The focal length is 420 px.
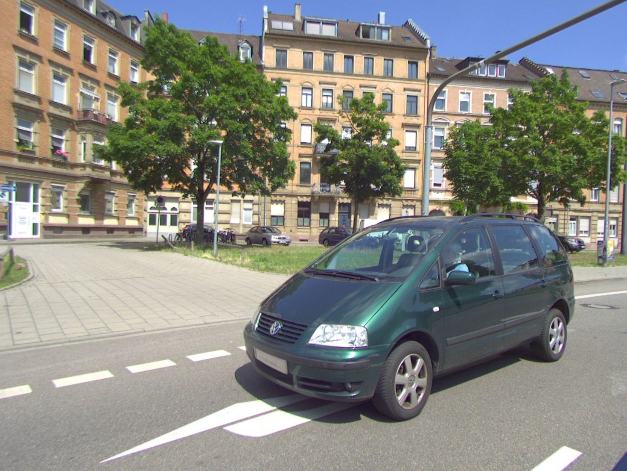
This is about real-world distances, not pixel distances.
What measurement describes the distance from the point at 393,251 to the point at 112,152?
66.0 feet

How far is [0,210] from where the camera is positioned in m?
25.8

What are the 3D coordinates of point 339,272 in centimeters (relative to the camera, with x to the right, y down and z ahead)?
(26, 37, 437)

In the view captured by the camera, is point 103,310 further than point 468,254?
Yes

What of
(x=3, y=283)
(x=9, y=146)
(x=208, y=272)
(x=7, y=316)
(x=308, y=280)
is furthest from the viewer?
(x=9, y=146)

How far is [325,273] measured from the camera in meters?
4.45

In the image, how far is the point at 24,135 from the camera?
27.4m

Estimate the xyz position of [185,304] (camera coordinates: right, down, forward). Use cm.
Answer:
(-247, 128, 816)

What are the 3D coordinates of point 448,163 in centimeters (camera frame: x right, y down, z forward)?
(586, -303, 1848)

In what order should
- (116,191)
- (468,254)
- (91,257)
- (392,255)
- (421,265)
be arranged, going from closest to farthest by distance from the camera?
(421,265), (468,254), (392,255), (91,257), (116,191)

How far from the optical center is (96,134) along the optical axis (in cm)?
3140

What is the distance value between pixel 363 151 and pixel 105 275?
14.6 m

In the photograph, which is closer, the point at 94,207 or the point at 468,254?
the point at 468,254

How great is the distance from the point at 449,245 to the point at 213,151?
692 inches

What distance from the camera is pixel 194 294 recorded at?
902 centimetres

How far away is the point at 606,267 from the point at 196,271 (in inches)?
709

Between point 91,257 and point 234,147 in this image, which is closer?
point 91,257

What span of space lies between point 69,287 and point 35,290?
0.69 m

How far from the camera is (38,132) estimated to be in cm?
2806

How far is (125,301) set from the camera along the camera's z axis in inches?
321

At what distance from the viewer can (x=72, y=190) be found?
30.7m

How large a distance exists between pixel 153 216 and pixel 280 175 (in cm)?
2111

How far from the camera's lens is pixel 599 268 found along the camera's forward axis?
1889cm
